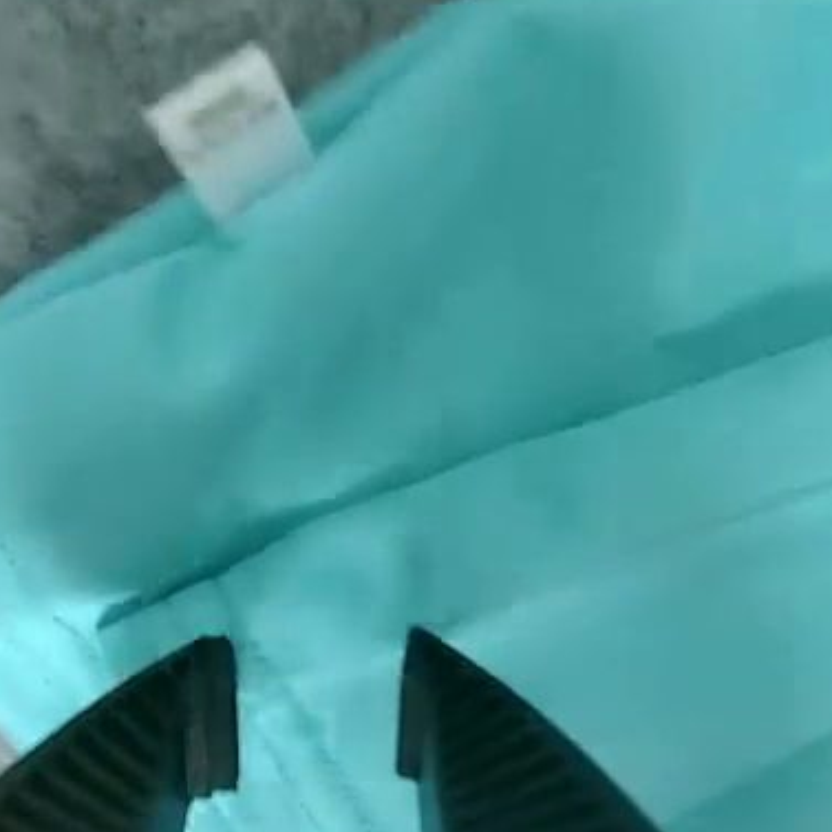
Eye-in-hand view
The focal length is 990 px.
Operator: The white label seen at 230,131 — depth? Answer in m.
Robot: 0.125
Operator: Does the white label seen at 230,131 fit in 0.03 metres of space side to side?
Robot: Yes.
